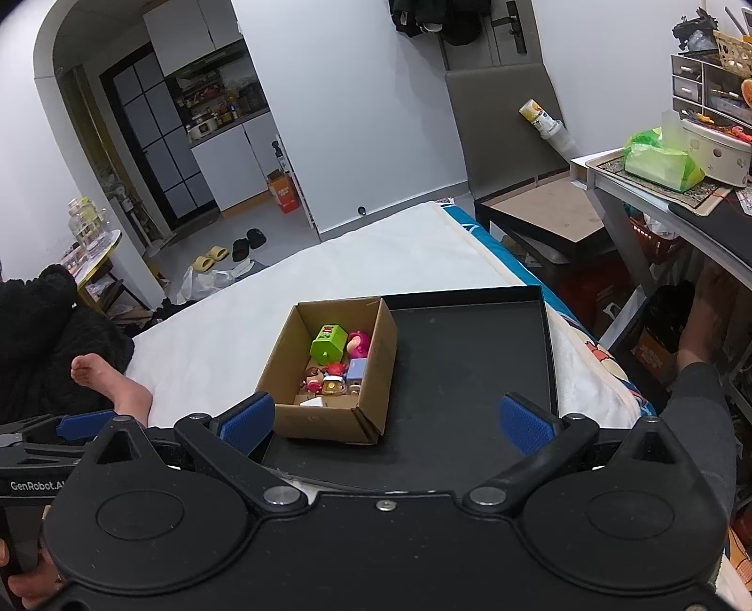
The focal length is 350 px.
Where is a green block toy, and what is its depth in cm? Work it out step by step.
Position in the image: (327, 348)
Endpoints: (323, 365), (333, 325)
Apparent span = sqrt((333 - 323)^2 + (365 - 325)^2) = 41 px
Actual span ≈ 6.6 cm
Distance = focal length * actual span / apparent span = 350 * 6.6 / 41 = 56.3 cm
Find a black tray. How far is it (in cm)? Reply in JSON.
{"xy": [468, 348], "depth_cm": 52.0}
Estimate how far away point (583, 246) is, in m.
0.60
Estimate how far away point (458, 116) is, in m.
0.86
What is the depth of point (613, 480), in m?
0.05
